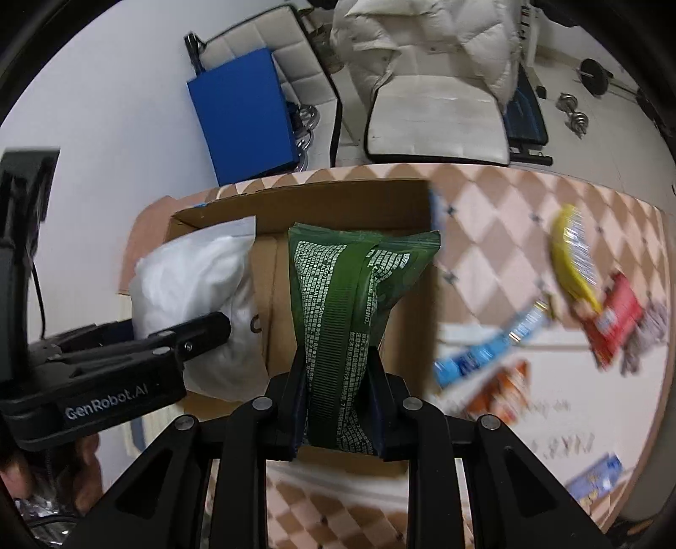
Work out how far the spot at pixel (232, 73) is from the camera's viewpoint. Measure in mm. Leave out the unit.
542
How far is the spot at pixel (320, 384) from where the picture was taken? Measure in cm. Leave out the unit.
10.2
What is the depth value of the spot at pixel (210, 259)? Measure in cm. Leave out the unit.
13.6
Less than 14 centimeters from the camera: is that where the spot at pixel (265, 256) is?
Nope.
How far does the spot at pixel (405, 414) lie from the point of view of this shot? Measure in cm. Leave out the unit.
7.1
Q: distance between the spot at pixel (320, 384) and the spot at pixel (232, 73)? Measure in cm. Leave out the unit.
87.3
